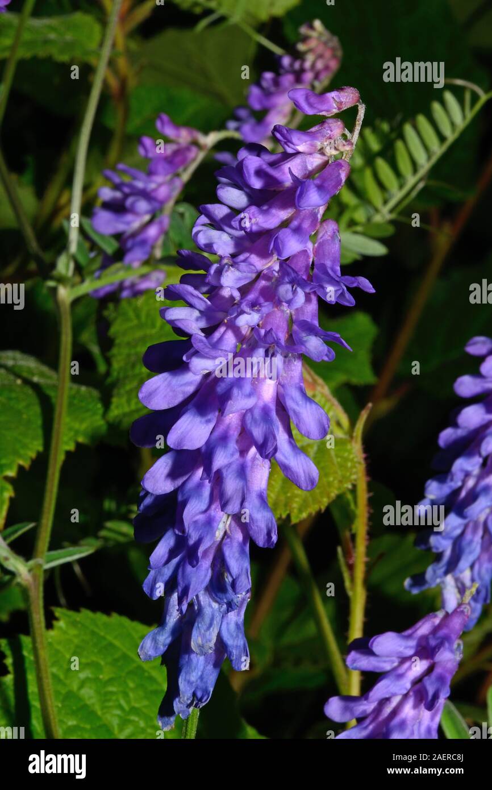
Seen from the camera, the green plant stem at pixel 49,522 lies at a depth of 203 mm.
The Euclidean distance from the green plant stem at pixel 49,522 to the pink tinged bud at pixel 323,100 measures 79 mm.
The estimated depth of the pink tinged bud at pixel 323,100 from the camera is 163 mm.
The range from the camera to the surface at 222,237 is 167 mm.
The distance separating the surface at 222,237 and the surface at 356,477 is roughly 62 mm.
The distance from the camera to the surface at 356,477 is 215 mm.
